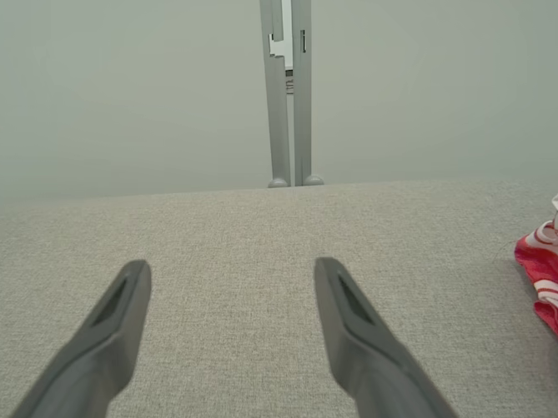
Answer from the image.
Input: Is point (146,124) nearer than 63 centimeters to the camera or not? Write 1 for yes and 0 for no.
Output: 0
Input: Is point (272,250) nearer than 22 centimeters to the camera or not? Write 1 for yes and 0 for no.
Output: 0
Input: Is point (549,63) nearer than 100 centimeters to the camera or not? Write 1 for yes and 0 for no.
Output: 1
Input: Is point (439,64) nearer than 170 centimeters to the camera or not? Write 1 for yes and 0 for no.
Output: 1
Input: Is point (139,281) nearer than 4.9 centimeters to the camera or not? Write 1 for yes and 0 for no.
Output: 0
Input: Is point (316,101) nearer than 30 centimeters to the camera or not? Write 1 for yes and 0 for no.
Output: 0
